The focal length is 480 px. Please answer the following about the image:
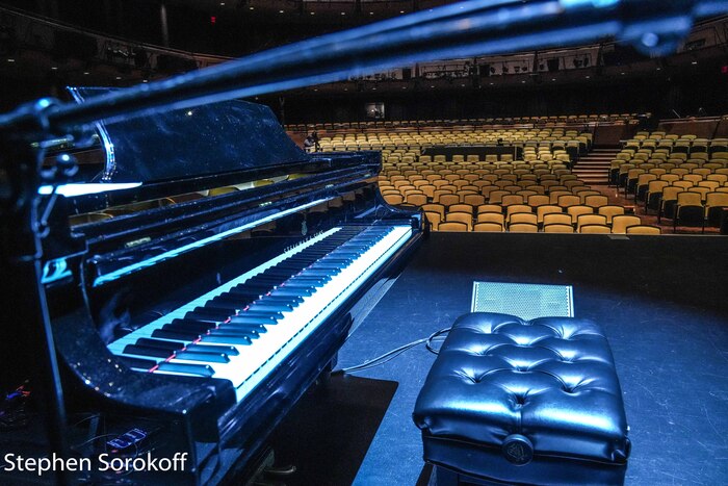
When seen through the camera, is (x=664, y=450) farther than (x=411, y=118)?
No

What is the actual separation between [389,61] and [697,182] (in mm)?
9171

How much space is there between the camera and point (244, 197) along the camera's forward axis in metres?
1.51

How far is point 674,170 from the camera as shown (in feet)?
30.1

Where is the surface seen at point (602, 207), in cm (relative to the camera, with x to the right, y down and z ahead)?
(286, -42, 575)

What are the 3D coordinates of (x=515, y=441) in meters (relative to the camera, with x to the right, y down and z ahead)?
(0.40, 0.53, 1.27)

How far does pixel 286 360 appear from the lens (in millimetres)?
1125

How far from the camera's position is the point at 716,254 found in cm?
347

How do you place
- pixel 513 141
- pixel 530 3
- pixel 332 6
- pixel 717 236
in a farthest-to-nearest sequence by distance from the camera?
pixel 332 6 > pixel 513 141 > pixel 717 236 > pixel 530 3

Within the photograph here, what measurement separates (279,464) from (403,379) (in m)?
0.73

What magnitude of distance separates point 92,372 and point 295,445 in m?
1.28

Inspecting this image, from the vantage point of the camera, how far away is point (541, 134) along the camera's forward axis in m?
16.8

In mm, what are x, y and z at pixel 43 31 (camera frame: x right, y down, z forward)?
(-7839, -5158, 11742)

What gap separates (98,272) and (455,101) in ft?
76.7

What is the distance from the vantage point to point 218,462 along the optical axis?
0.84m

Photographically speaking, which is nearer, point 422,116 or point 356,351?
point 356,351

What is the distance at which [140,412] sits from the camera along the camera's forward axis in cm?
76

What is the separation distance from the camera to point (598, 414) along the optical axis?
129 centimetres

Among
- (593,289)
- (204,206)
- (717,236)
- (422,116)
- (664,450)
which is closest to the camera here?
(204,206)

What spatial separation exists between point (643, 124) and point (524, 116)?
568 cm

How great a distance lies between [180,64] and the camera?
1617 centimetres

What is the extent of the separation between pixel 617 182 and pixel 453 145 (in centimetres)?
516

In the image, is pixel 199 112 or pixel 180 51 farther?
pixel 180 51
